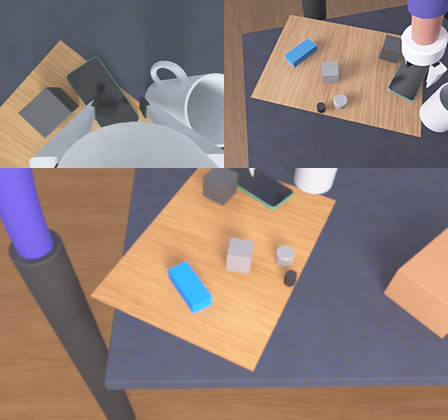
### From where this photo was taken, how far away is the point at (130, 39)?
20.8 cm.

### Which lies at a shorter distance from the camera: the block near (48, 110) or the mug near (199, 102)?
The block.

### What's the depth of the point at (107, 28) in this frame?
20.4 cm.

